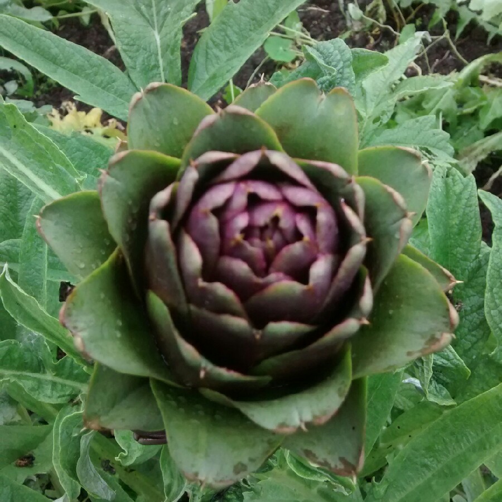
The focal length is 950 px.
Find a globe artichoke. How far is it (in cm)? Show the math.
Location: (249, 276)
Edges: (186, 473), (309, 82)
Apparent size = sqrt((309 - 186)^2 + (473 - 82)^2) = 410 px
Real size ≈ 12.5 cm
Distance = focal length * real size / apparent size = 950 * 12.5 / 410 = 29.0 cm
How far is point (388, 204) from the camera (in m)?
0.29
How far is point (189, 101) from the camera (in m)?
0.31
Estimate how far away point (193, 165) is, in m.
0.29
